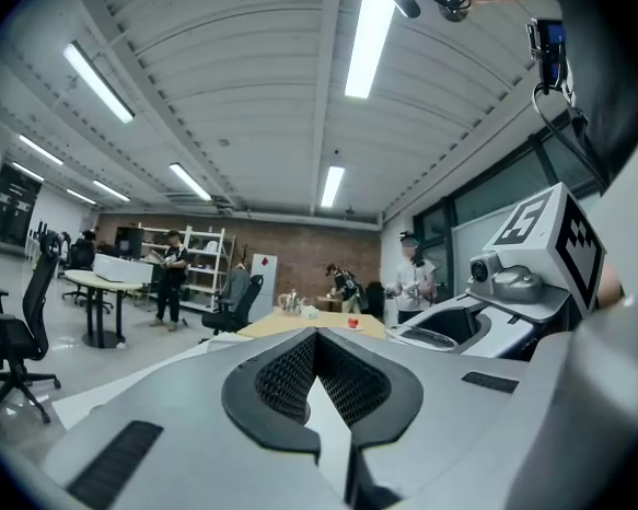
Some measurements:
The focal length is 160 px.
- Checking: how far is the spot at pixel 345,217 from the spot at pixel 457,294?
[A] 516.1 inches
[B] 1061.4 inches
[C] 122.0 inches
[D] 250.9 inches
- [C]
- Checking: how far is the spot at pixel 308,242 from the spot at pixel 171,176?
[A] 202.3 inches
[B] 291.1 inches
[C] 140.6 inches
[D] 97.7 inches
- [C]
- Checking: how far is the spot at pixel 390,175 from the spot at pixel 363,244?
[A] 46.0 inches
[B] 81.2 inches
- [B]
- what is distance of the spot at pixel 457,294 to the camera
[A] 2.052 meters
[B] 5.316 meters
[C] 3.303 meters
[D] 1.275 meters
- [A]
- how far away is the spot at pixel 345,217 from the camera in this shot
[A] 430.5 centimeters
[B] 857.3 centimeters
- [A]
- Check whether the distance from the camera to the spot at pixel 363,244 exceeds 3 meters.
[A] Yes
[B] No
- [A]
